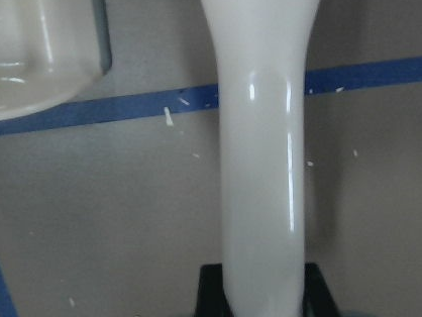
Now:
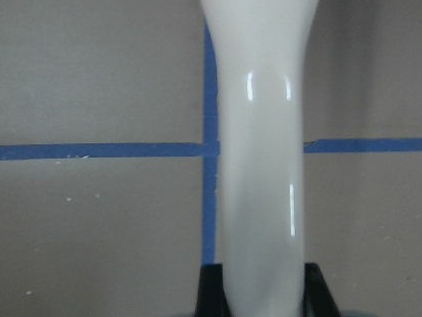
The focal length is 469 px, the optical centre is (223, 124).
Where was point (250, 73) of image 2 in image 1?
moved
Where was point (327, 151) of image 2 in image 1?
out of view
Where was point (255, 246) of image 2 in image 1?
moved
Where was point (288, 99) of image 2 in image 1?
moved
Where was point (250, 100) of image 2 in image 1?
moved
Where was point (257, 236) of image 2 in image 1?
moved
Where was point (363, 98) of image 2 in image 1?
out of view
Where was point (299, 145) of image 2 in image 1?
moved
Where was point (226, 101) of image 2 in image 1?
moved
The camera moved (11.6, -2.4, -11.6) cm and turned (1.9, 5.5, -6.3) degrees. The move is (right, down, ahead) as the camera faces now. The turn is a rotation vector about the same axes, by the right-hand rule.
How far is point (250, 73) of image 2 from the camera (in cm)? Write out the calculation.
Same point in image 1: it moved, so can't triangulate
Estimated depth ≈ 12.5 cm
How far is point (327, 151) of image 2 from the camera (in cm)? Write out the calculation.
Same point in image 1: out of view, so can't triangulate
Estimated depth ≈ 31.3 cm
